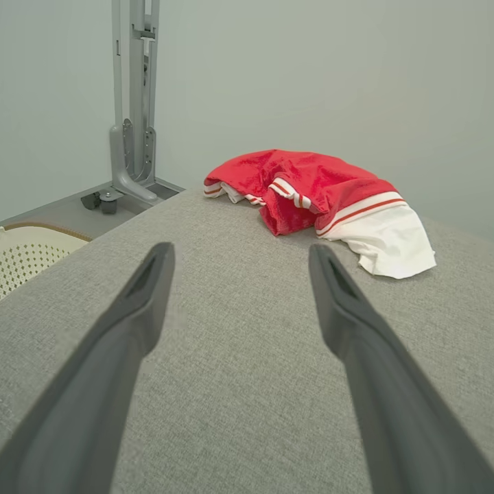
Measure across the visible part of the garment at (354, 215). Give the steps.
Actual span ≈ 25.5 cm
Endpoints: (223, 163), (429, 245)
Span in pixels = √((429 − 223)² + (245 − 163)²) = 222 px
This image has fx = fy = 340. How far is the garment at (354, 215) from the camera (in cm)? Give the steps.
Depth = focal length × actual span / span in pixels = 340 × 25.5 / 222 = 39.1 cm
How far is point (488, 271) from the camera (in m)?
0.364
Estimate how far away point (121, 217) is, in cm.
101.7
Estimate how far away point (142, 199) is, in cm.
99.3
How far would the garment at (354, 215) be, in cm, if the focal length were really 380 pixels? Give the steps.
Depth = focal length × actual span / span in pixels = 380 × 25.5 / 222 = 43.6 cm
